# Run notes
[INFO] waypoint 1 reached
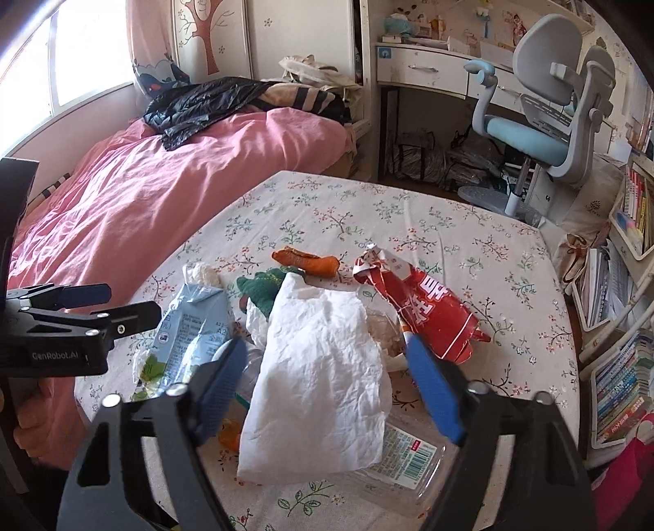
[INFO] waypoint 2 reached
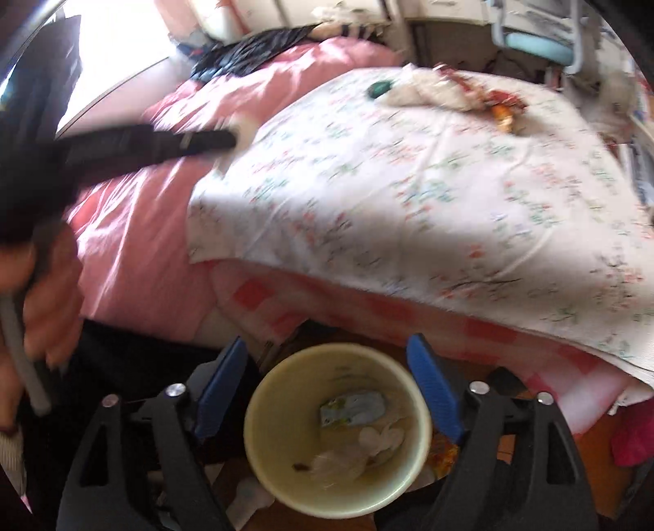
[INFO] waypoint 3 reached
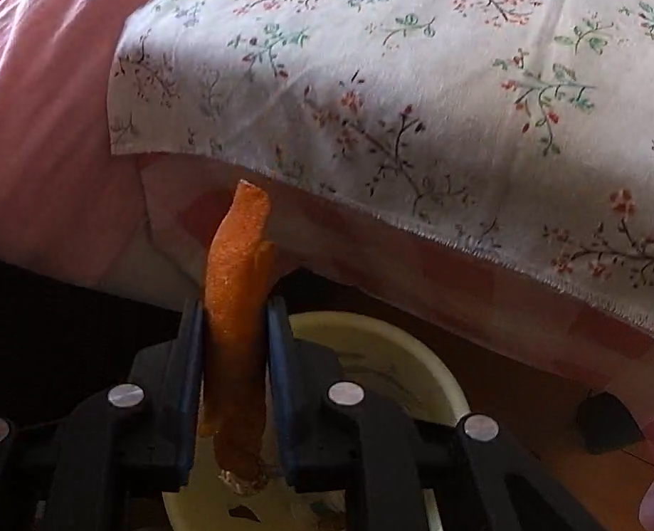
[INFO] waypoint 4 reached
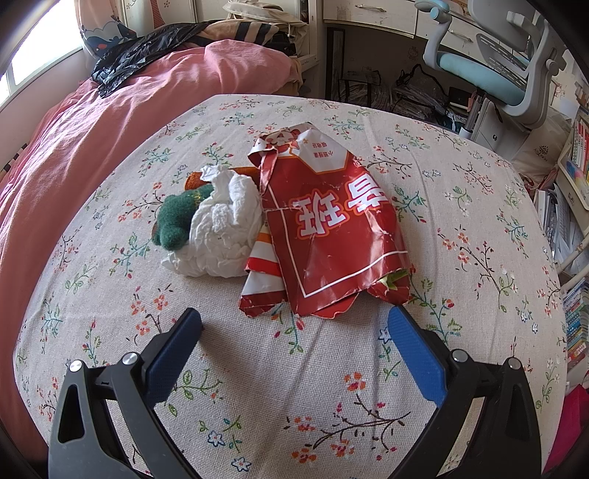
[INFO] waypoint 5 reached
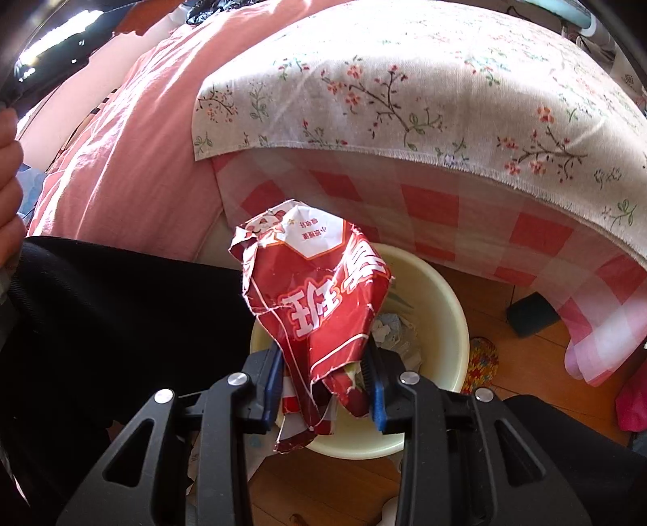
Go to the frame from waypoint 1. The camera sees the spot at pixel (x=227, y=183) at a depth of 0.386 m.
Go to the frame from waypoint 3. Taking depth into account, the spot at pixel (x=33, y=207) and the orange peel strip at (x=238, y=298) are 0.223 m apart.
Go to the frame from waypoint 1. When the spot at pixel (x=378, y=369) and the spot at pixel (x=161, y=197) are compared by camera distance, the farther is the spot at pixel (x=161, y=197).
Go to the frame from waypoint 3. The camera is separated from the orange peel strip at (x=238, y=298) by 0.111 m.
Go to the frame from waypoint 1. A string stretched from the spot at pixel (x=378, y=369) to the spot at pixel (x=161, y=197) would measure 0.390 m.
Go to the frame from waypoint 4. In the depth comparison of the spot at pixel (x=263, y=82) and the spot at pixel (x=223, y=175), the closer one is the spot at pixel (x=223, y=175).
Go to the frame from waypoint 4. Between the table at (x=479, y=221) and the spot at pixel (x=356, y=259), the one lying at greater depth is the table at (x=479, y=221).
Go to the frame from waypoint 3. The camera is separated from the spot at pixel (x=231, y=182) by 0.343 m.
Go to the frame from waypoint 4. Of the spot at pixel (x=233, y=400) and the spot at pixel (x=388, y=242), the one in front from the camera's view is the spot at pixel (x=233, y=400).
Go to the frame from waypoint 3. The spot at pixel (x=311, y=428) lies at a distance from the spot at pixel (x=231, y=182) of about 0.292 m.
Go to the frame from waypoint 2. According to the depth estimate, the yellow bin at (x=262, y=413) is 0.290 m from the camera.
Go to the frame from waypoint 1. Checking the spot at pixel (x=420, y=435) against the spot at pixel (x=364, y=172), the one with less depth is the spot at pixel (x=420, y=435).
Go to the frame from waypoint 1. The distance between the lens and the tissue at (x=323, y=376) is 0.117 m.
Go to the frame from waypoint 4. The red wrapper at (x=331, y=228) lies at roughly 0.127 m from the camera.
